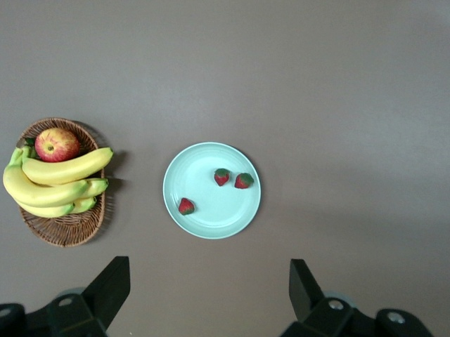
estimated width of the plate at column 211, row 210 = 20.0 cm
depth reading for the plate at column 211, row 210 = 57.2 cm
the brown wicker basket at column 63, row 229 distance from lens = 61.0 cm
